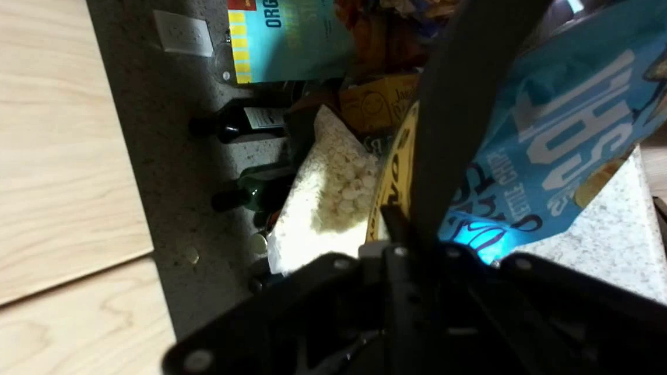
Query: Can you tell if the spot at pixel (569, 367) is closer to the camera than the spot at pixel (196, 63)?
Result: Yes.
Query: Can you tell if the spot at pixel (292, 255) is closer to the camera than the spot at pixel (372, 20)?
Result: Yes.
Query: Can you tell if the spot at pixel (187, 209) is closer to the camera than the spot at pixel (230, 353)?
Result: No.
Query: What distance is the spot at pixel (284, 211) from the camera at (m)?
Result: About 0.493 meters.
